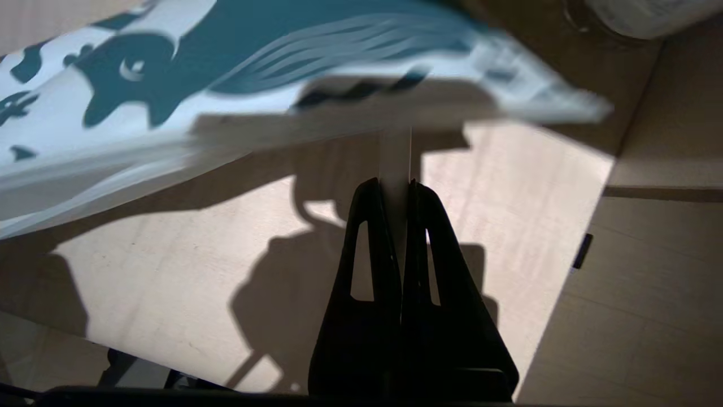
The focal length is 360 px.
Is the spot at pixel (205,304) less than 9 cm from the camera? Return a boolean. false
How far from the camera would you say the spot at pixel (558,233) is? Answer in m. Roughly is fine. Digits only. 0.20
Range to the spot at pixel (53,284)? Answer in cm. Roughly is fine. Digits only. 19
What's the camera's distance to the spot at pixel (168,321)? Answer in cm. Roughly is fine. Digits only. 19
